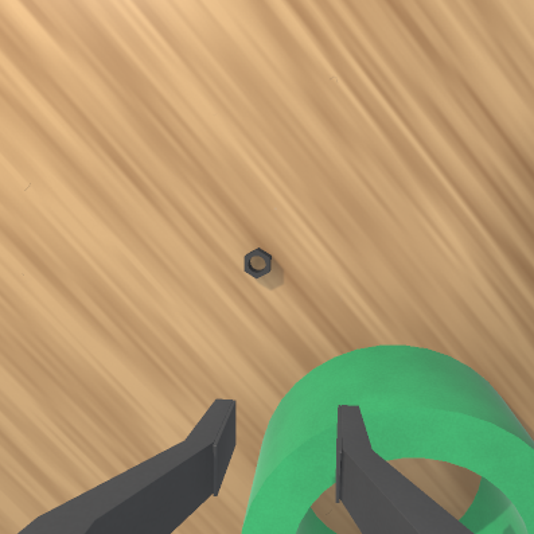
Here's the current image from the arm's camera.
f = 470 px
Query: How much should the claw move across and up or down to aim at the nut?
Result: 2.0 centimeters to the left, 2.2 centimeters up.
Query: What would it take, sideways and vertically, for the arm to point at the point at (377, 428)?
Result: 2.4 centimeters to the right, 1.6 centimeters down.
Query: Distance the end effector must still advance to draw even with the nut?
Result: Approximately 6.9 centimeters.
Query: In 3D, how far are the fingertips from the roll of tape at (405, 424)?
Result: Approximately 4.3 centimeters.
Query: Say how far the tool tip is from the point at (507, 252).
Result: Approximately 11.0 centimeters.
